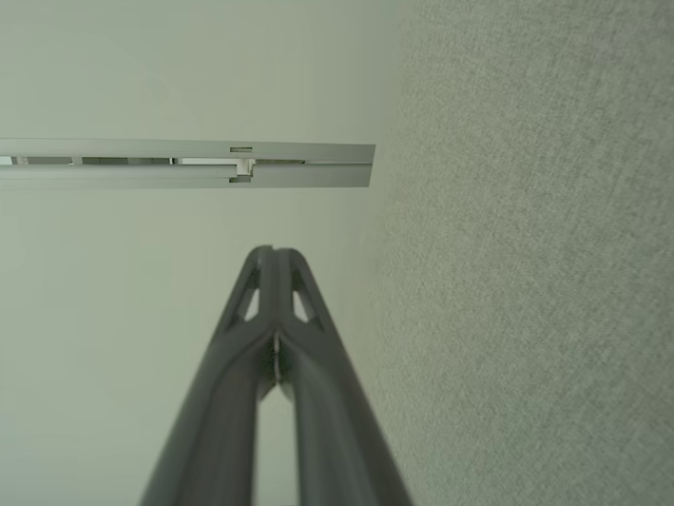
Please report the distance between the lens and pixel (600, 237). Somewhere near 7.1 inches.
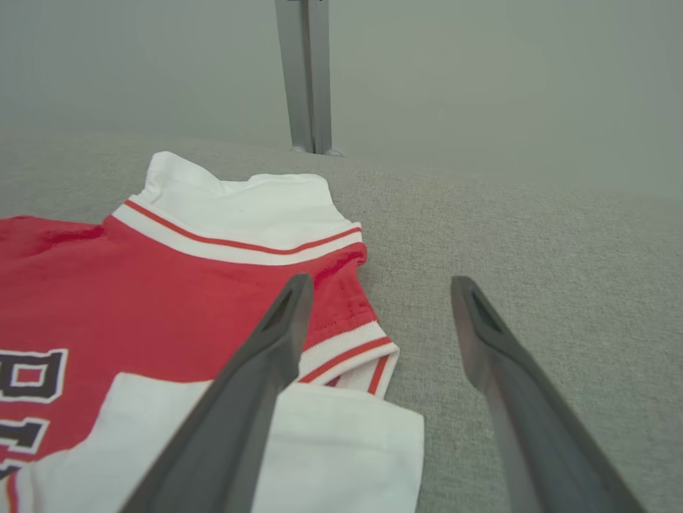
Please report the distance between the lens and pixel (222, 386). Somewhere near 2.8 inches.
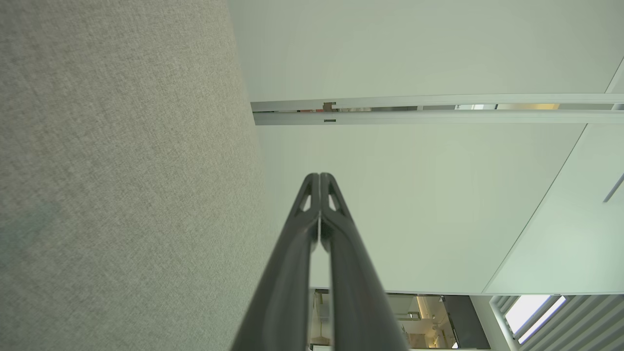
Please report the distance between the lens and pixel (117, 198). Somewhere near 5.9 inches.
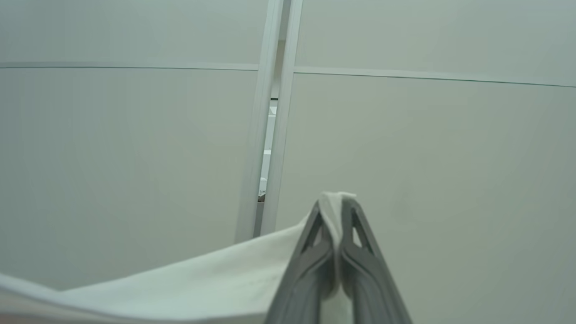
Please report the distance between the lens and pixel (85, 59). Somewhere near 32.3 inches.
